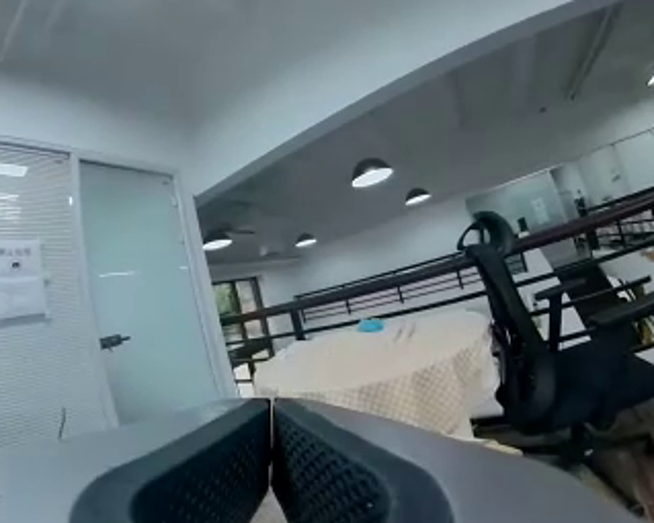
depth order the spot at pixel (134, 343) vs the spot at pixel (197, 327) - farther = the spot at pixel (197, 327)
the spot at pixel (165, 302) camera range = 2.27 metres
farthest of the spot at pixel (152, 253) and the spot at pixel (72, 206) = the spot at pixel (152, 253)
the spot at pixel (72, 206)–the spot at pixel (212, 15) distance = 1.85 metres
the spot at pixel (197, 327) distance from the spot at pixel (134, 343) = 0.64 metres
measured distance the spot at pixel (152, 253) to the spot at pixel (165, 302) = 0.42 metres
